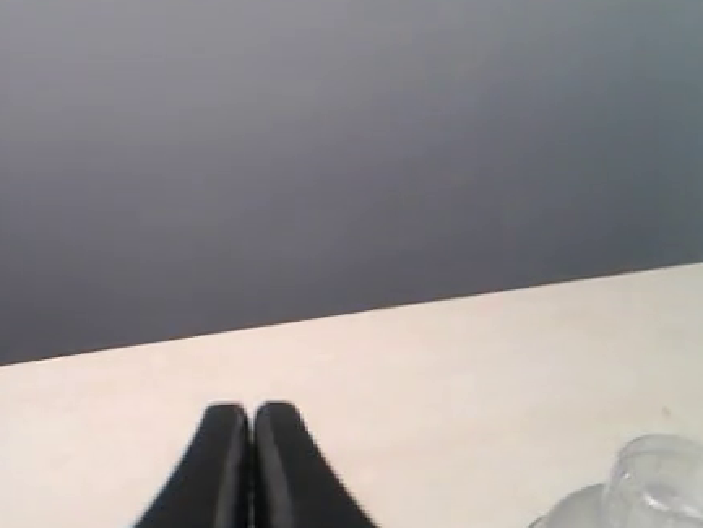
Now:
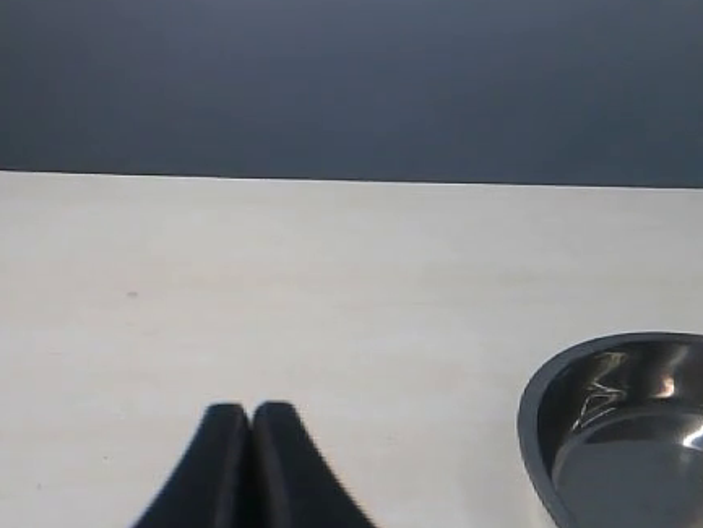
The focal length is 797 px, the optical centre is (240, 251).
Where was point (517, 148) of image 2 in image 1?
[347, 226]
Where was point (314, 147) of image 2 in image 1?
[143, 254]
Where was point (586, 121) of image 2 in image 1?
[410, 192]
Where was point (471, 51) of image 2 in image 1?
[287, 144]
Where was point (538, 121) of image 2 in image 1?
[364, 198]
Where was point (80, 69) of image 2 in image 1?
out of view
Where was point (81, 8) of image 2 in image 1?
out of view
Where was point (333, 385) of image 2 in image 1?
out of view
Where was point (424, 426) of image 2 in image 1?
out of view
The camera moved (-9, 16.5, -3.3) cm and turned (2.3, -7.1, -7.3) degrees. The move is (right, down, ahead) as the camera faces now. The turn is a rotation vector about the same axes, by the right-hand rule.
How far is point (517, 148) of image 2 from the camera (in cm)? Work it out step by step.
In image 1: (347, 226)
Lens distortion: small
Corrected for the turn = (347, 226) rotated by (-2.3, 7.1, 7.3) degrees = (450, 278)
Disparity in y = 278 - 148 = 130 px
Pixels from centre = 278 - 251 = 27 px
Depth = (focal length * move down - pixels from centre * move ahead) / disparity = (797 * 16.5 - 27 * (-3.3)) / 130 = (13150.5 - (-89.1)) / 130 = 13239.6 / 130 = 101.8 cm
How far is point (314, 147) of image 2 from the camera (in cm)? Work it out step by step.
In image 1: (143, 254)
Lens distortion: small
Corrected for the turn = (143, 254) rotated by (-2.3, 7.1, 7.3) degrees = (240, 280)
Disparity in y = 280 - 147 = 133 px
Pixels from centre = 280 - 251 = 29 px
Depth = (focal length * move down - pixels from centre * move ahead) / disparity = (797 * 16.5 - 29 * (-3.3)) / 133 = (13150.5 - (-95.7)) / 133 = 13246.2 / 133 = 99.6 cm
